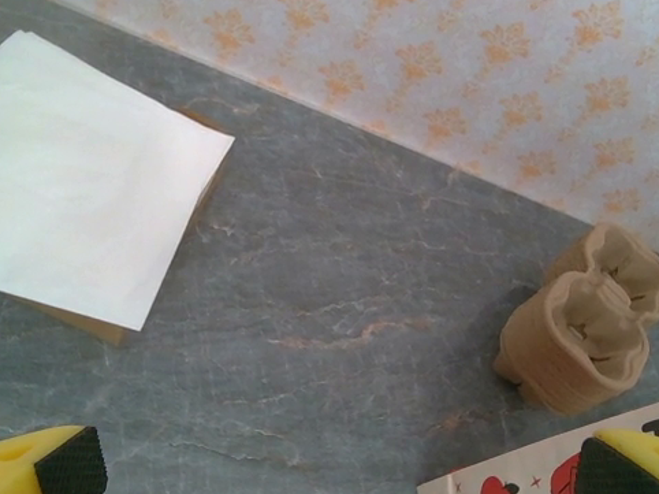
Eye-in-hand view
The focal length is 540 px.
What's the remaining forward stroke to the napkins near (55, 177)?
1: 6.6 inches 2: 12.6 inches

2

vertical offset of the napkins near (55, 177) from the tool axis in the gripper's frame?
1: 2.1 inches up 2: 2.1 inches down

2

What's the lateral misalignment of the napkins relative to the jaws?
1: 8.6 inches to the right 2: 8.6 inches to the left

2

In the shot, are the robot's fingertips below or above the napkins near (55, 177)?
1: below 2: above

1

